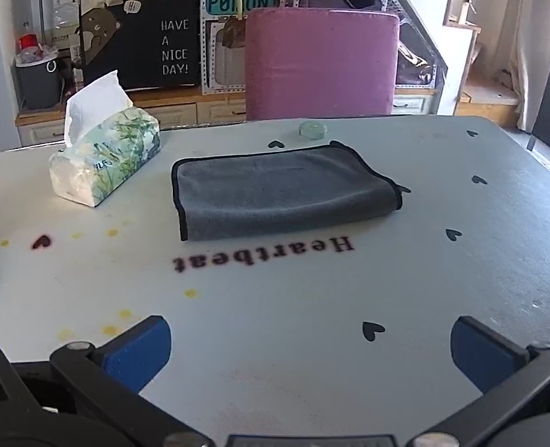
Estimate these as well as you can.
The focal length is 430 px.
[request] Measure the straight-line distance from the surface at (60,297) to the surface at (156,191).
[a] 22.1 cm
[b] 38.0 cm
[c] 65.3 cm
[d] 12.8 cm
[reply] a
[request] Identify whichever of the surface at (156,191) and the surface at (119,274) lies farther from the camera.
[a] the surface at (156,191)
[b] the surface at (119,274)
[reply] a
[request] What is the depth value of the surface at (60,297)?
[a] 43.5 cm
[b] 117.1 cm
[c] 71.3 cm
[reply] a
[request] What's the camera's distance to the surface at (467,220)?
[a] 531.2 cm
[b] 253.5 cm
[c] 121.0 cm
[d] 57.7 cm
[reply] d
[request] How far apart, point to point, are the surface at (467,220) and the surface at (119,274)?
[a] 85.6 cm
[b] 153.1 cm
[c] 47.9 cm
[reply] c
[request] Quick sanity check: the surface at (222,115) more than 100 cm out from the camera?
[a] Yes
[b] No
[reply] a
